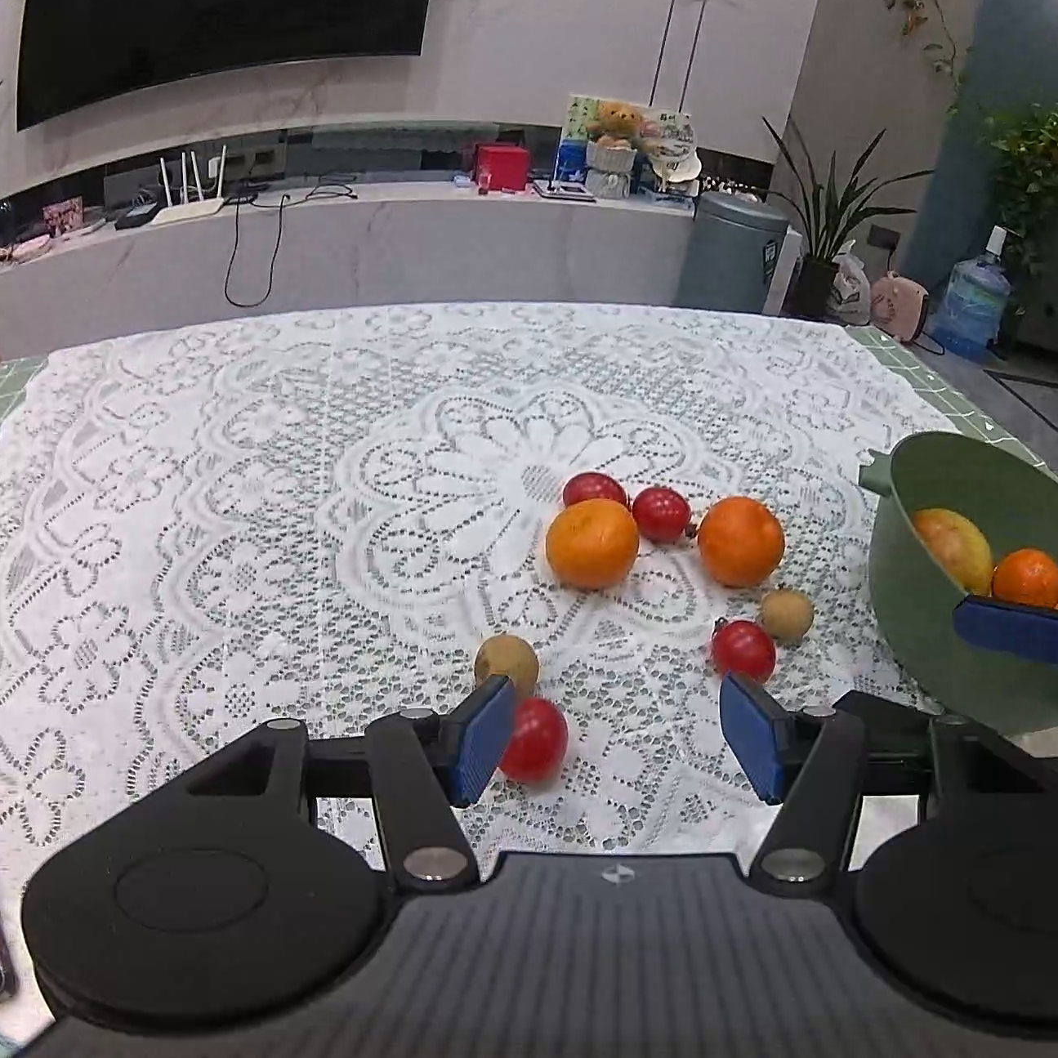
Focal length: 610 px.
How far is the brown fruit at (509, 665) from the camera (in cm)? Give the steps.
Real span ≈ 2.7 cm
Opposite edges: (477, 652), (539, 677)
Span in pixels = √((539 - 477)² + (677 - 652)²) = 67 px
Depth = focal length × real span / span in pixels = 610 × 2.7 / 67 = 24.6 cm
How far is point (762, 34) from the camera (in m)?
1.391
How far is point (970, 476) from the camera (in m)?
0.349
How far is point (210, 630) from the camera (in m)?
0.238
